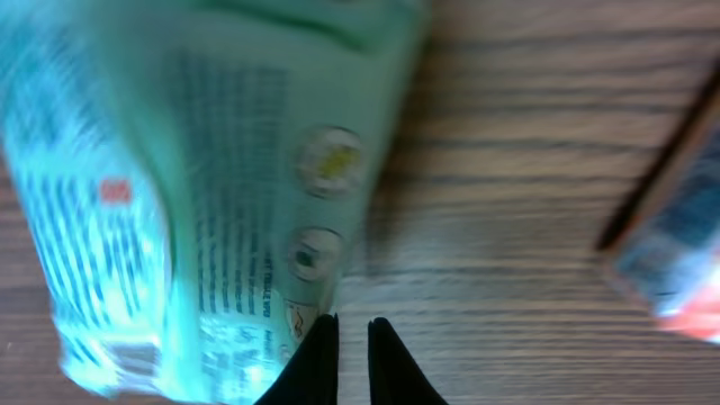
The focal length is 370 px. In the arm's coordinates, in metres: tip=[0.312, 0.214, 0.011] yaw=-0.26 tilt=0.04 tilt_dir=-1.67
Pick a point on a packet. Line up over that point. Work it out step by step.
Packet: at (198, 113)
Where the gripper would land: (356, 289)
Error right in the picture ≈ -0.035 m
Error up in the picture ≈ 0.055 m
Picture right, in the arm's axes = (cos(yaw), sin(yaw)) = (cos(-0.26), sin(-0.26)) = (0.966, -0.257)
Picture up, in the arm's axes = (-sin(yaw), cos(yaw)) = (0.257, 0.966)
Move = error right * picture right + error up * picture up = -0.035 * (0.966, -0.257) + 0.055 * (0.257, 0.966) = (-0.020, 0.062) m
New position = tip + move = (0.312, 0.214) + (-0.020, 0.062) = (0.292, 0.276) m
Length of the move = sqrt((-0.020)^2 + 0.062^2) = 0.065 m
Lined up before moving (within 0.02 m)? 0.065 >= 0.02, so no
